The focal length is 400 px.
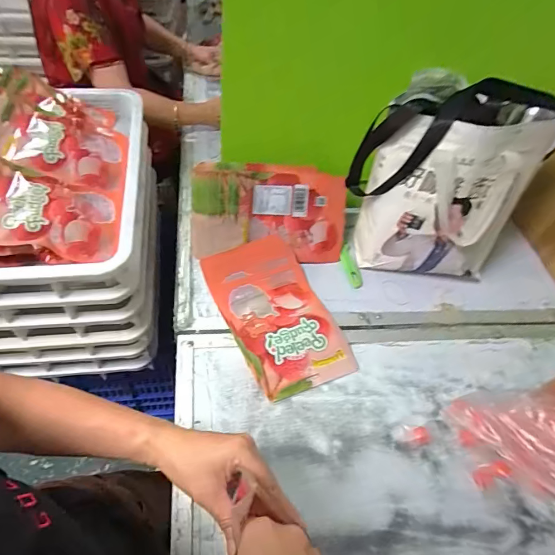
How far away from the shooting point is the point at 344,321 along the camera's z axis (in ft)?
2.259

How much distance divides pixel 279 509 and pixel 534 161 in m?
0.574

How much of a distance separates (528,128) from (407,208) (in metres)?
0.173

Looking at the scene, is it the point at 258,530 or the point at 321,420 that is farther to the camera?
the point at 321,420

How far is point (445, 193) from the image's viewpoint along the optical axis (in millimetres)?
623

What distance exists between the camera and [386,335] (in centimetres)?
68.7

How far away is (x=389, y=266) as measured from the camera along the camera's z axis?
28.87 inches

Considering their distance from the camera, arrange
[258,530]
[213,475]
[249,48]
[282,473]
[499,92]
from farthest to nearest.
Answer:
[249,48], [499,92], [282,473], [213,475], [258,530]

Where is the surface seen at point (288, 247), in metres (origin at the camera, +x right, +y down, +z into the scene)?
(0.015, -0.052, 0.741)

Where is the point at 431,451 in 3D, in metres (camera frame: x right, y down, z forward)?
(0.206, 0.241, 0.569)

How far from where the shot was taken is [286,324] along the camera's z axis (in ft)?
2.129

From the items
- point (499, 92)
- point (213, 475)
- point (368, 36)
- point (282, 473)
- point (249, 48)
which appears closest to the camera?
point (213, 475)

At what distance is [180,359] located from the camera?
0.608 m

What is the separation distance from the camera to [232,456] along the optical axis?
14.07 inches

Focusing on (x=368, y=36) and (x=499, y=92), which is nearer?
(x=499, y=92)

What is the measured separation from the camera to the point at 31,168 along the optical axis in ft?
1.967

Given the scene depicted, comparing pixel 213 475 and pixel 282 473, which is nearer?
pixel 213 475

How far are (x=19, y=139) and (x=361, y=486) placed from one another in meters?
0.735

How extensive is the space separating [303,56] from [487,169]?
1.371 feet

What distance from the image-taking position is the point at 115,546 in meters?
0.511

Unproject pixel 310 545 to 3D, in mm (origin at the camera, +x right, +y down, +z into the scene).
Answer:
(22, 196, 287)

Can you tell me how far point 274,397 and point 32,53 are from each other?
4.054ft

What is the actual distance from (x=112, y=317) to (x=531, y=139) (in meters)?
0.656
